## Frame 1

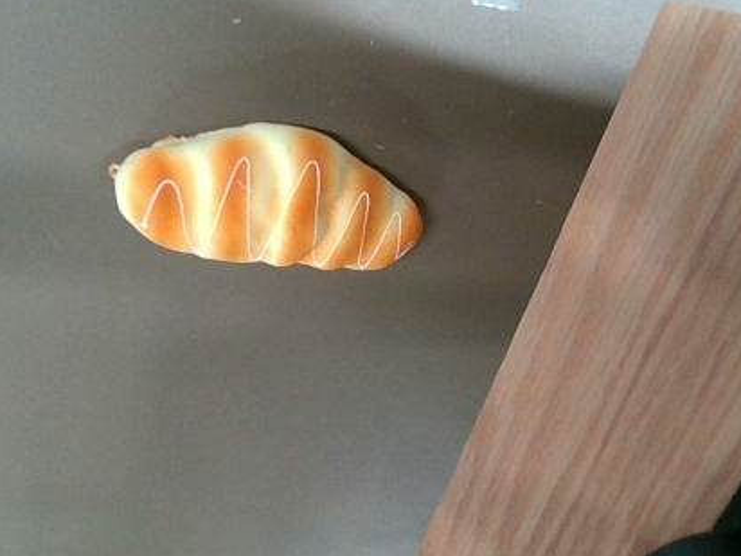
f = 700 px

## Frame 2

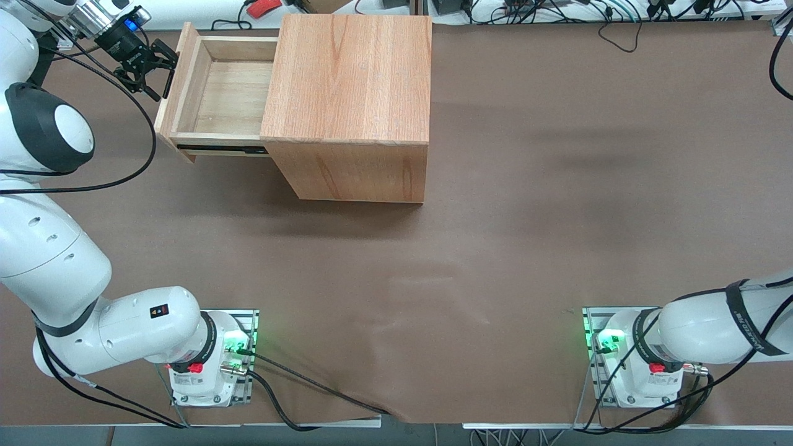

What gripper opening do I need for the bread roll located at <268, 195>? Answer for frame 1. Approx. 5.9 cm.
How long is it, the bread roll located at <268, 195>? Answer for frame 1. Approx. 13.3 cm.
